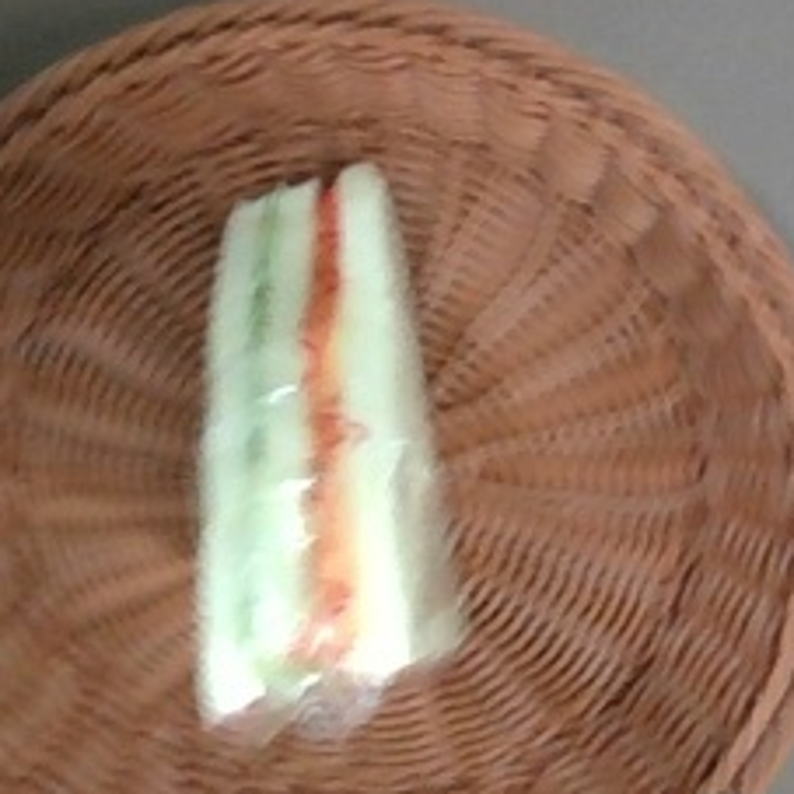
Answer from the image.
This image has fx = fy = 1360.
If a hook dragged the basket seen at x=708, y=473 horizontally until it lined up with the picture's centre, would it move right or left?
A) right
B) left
B
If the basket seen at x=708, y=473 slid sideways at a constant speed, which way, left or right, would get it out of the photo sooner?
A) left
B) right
B
